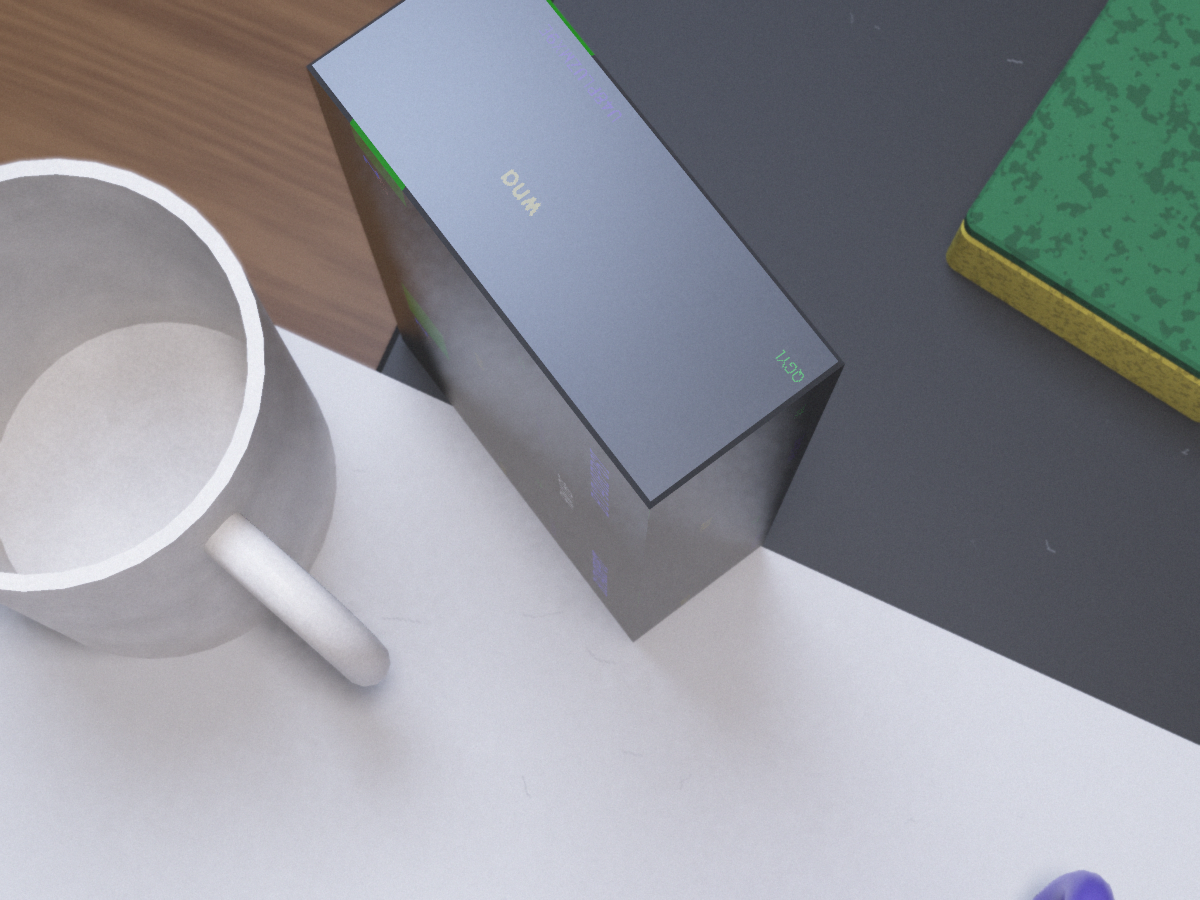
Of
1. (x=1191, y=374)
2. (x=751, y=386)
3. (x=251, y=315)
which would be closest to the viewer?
(x=751, y=386)

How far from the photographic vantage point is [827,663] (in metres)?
0.457

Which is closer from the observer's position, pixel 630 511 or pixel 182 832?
pixel 630 511

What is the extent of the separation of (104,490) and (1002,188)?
0.708 ft

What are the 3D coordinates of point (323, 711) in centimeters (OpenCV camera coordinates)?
(-6.3, 5.9, 45.4)

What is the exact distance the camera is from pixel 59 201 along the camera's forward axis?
388 millimetres

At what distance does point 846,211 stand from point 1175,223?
7.7 cm

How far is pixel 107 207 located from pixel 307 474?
0.232 feet

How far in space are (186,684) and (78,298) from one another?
9.0 cm

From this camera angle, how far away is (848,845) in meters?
0.448

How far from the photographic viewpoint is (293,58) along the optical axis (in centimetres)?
117.7

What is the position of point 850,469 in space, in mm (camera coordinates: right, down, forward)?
(58, 5, 467)

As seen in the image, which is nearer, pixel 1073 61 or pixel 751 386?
pixel 751 386

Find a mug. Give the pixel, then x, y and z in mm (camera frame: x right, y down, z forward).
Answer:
(153,431), at (-104, -4, 464)

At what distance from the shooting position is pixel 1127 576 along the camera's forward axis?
18.16 inches

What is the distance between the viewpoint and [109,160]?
1.163 metres

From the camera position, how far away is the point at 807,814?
449 millimetres

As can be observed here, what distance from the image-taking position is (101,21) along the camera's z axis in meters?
1.182
